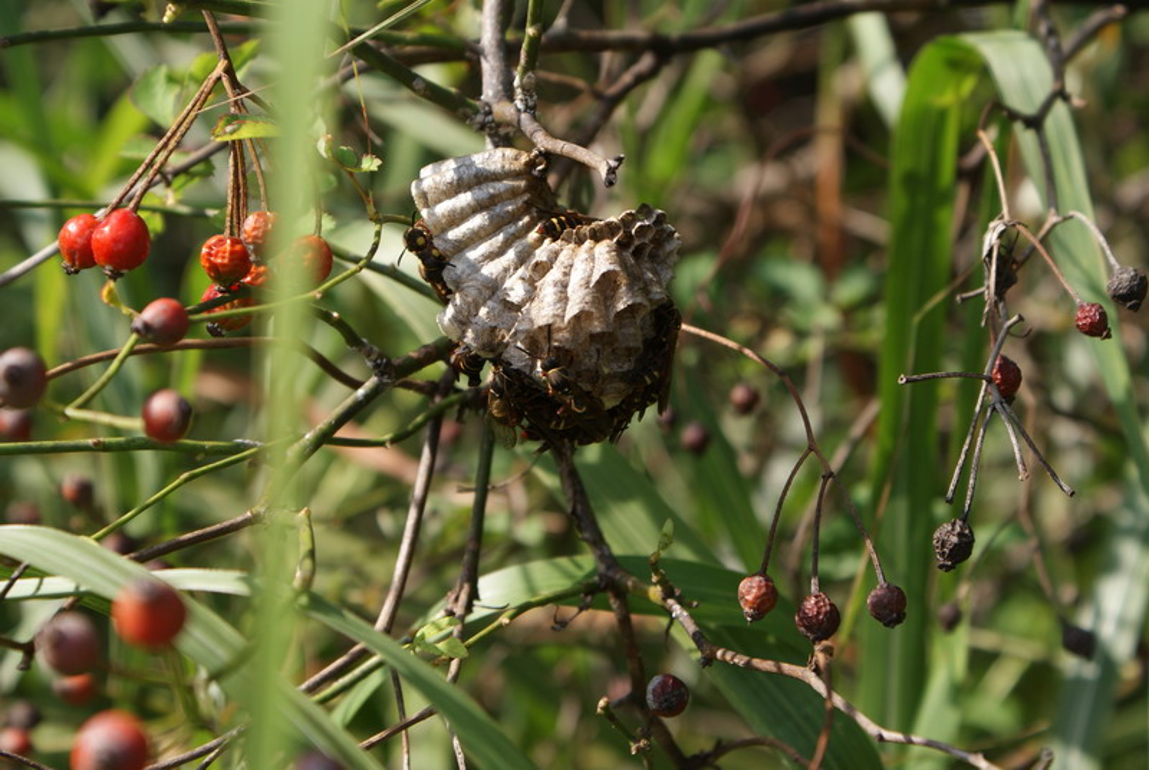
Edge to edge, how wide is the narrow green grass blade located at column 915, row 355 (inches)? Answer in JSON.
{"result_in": 0.6}

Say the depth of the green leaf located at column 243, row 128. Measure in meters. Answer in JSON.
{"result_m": 0.290}

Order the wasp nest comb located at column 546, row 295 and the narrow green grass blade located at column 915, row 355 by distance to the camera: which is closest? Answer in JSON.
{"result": "wasp nest comb"}

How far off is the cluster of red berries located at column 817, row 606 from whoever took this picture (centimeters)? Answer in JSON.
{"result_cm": 29.0}

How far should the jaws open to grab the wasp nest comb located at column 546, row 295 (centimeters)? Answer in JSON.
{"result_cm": 5.8}

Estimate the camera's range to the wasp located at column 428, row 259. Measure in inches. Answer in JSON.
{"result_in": 12.0}

